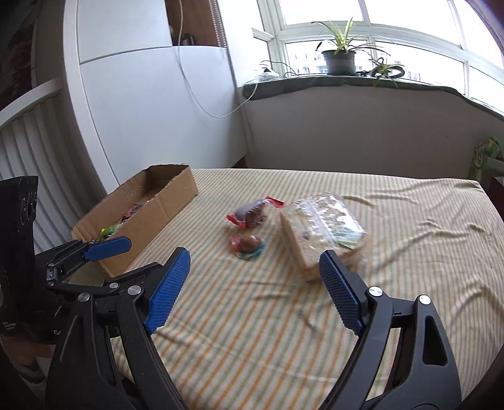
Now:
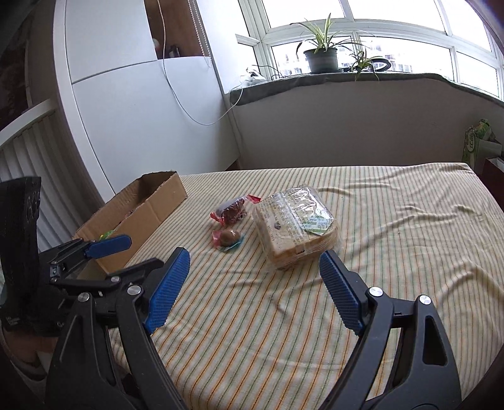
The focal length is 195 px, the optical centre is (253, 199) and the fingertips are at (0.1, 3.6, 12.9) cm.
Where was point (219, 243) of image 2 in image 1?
[238, 249]
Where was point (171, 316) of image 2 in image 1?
[187, 329]
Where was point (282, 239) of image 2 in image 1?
[312, 251]
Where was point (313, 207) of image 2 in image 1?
[344, 217]
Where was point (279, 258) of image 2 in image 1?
[310, 271]
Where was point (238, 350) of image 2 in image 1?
[266, 367]
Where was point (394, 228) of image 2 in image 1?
[415, 243]
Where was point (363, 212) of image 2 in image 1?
[385, 224]
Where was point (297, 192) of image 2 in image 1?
[325, 199]
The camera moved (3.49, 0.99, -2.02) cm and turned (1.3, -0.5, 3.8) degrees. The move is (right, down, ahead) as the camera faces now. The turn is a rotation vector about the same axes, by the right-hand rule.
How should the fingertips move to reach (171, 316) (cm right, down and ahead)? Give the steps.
Same point in image 1: (187, 329)
Lens distortion: too large to triangulate
Estimated depth ≈ 17.7 cm
Right of the camera ≈ -9.2 cm
Down from the camera ≈ 13.3 cm
Offset = (right, down, depth) - fingertips = (-9.2, 13.3, 17.7) - (0.1, 3.6, 12.9) = (-9.3, 9.7, 4.8) cm
Between the fingers? no
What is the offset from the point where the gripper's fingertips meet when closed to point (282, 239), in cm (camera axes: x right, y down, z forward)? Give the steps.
Same point in image 1: (312, 251)
Lens distortion: too large to triangulate
Estimated depth ≈ 19.8 cm
Right of the camera = (x - centre x) * depth / focal length = (282 - 253) * 19.8 / 195 = 2.9 cm
Down from the camera = (y - centre y) * depth / focal length = (239 - 199) * 19.8 / 195 = 4.1 cm
Offset = (right, down, depth) - fingertips = (2.9, 4.1, 19.8) - (0.1, 3.6, 12.9) = (2.8, 0.5, 6.9) cm
Between the fingers? no
